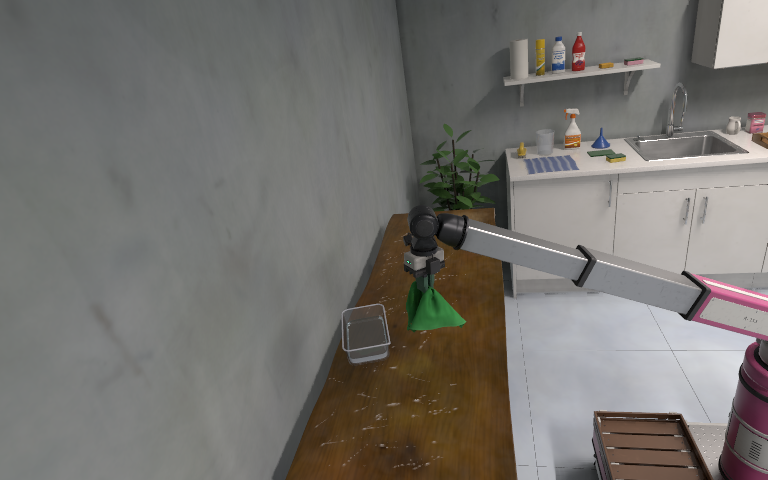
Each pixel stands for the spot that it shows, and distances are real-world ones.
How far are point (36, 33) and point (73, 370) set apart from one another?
0.437 m

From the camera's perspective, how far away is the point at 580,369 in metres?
2.616

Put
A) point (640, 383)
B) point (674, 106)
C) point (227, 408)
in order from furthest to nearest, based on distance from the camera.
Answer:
1. point (674, 106)
2. point (640, 383)
3. point (227, 408)

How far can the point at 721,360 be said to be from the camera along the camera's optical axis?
252.7cm

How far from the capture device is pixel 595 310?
3.064 meters

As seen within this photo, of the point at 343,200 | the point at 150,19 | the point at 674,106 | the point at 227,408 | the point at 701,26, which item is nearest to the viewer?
the point at 150,19

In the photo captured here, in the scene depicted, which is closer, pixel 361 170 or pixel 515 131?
pixel 361 170

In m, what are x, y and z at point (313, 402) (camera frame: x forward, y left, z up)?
(1.426, 0.212, -0.489)

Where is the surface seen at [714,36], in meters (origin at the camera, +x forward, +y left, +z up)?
(2.668, -1.860, 1.145)

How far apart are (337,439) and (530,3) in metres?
2.905

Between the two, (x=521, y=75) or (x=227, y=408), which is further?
(x=521, y=75)

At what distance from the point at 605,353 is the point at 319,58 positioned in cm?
222.7

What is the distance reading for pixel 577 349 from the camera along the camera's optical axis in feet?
9.063

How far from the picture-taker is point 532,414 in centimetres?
238.6

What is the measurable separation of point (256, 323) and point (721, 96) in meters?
3.325

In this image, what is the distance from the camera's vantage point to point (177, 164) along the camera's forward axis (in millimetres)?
860

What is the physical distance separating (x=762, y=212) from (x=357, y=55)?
2498 mm

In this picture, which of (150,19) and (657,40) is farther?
(657,40)

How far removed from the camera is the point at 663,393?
238.6 cm

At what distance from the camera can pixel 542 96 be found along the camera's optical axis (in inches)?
127.36

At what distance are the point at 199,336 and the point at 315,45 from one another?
3.607 ft

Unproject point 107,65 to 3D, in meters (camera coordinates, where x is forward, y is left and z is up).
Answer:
(0.712, 0.415, 0.262)

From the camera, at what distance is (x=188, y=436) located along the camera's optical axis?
0.852 m
